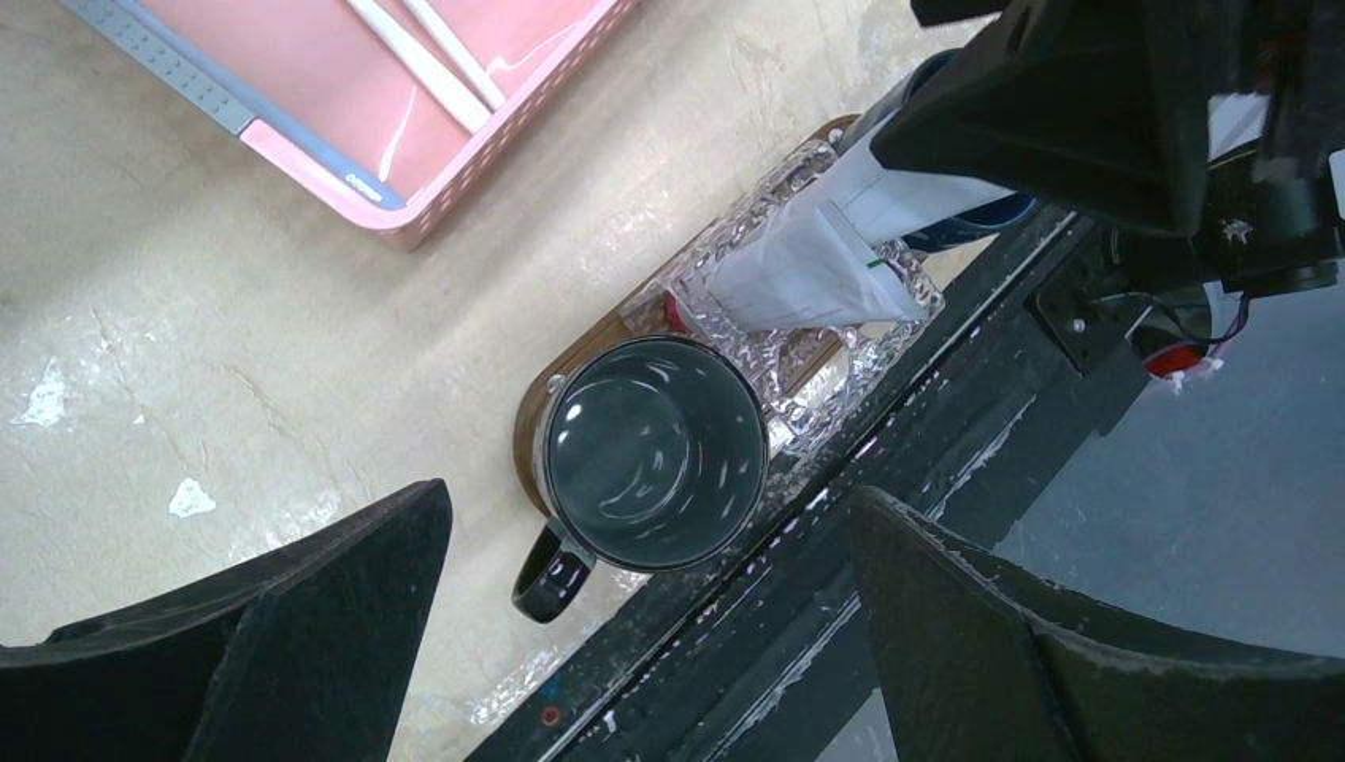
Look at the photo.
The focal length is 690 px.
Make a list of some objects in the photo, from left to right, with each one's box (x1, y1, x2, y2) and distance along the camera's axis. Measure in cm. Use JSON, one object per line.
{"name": "blue-gray plastic strip", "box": [60, 0, 406, 210], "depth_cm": 24.5}
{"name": "pink plastic basket", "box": [62, 0, 639, 251], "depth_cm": 33.5}
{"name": "white stick", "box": [346, 0, 492, 133], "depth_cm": 34.8}
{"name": "white stick", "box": [403, 0, 504, 111], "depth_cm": 35.2}
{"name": "wooden tray", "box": [512, 116, 856, 514], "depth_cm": 34.7}
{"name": "clear plastic wrapper", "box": [622, 130, 944, 456], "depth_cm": 29.3}
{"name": "dark blue cup", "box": [841, 49, 1036, 252], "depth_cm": 32.6}

